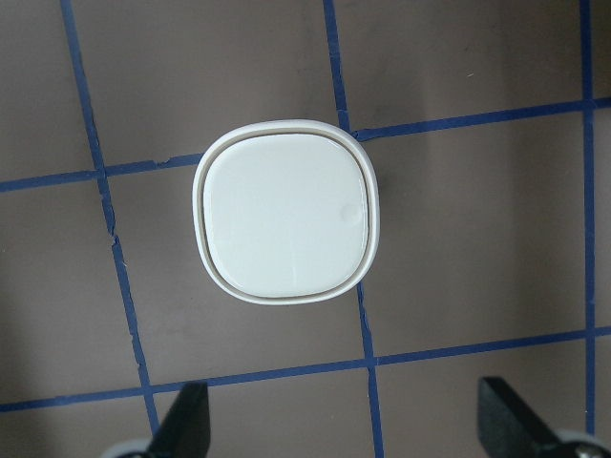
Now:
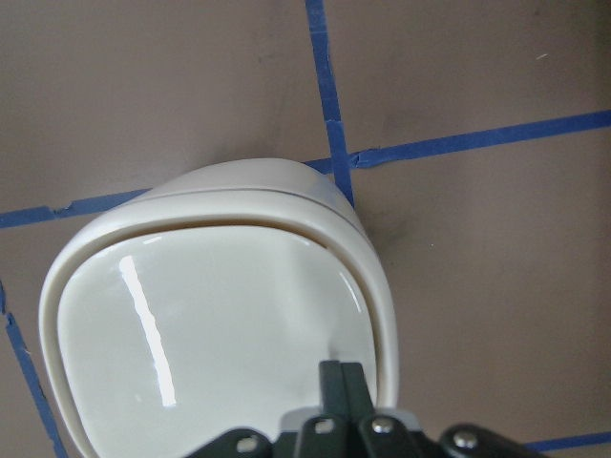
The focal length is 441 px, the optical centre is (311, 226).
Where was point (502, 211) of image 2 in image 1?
[449, 172]
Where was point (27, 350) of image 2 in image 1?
[124, 263]
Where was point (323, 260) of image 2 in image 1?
[340, 152]
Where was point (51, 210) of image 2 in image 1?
[155, 163]
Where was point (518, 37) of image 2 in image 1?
[455, 63]
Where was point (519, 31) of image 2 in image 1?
[456, 59]
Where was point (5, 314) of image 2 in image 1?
[113, 236]
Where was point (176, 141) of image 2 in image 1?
[242, 120]
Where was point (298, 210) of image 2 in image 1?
[329, 128]
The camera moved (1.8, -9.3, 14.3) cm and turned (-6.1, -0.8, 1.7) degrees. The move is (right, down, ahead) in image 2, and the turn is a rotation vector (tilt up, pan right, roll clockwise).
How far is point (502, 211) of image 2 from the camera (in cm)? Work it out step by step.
Match in image 1: (449, 172)
Lens distortion: small
Without the rotation = (449, 172) rotated by (6.1, 0.8, -1.7) degrees = (456, 119)
Parallax in y = 119 - 211 = -92 px
Pixels from centre = 119 - 226 = -107 px
Depth = (focal length · move down - pixels from centre · move ahead) / parallax = (441 · (-9.3) - (-107) · 14.3) / (-92) = (-4101.3 - (-1530.1)) / (-92) = -2571.2 / (-92) = 27.9 cm
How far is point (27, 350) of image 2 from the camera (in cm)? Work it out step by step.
Match in image 1: (124, 263)
Lens distortion: small
Without the rotation = (124, 263) rotated by (6.1, 0.8, -1.7) degrees = (132, 221)
Parallax in y = 221 - 350 = -129 px
Pixels from centre = 221 - 226 = -5 px
Depth = (focal length · move down - pixels from centre · move ahead) / parallax = (441 · (-9.3) - (-5) · 14.3) / (-129) = (-4101.3 - (-71.5)) / (-129) = -4029.8 / (-129) = 31.2 cm
